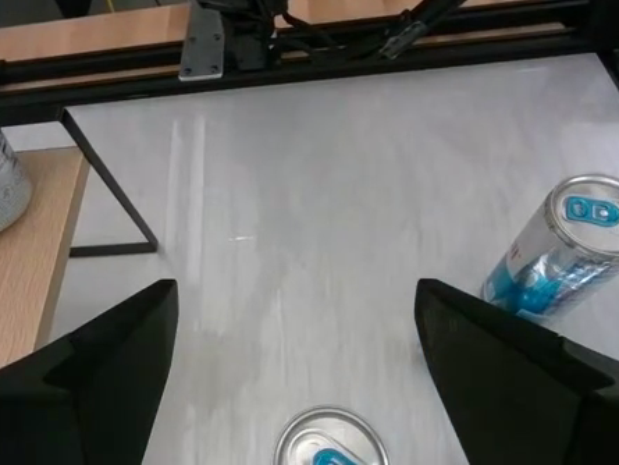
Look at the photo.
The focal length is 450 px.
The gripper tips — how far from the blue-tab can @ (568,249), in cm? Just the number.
20.5

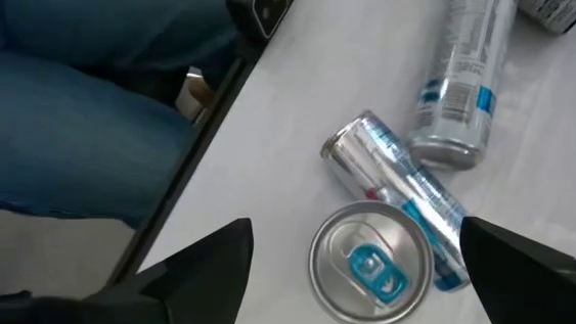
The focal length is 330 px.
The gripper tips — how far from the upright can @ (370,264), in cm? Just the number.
3.5

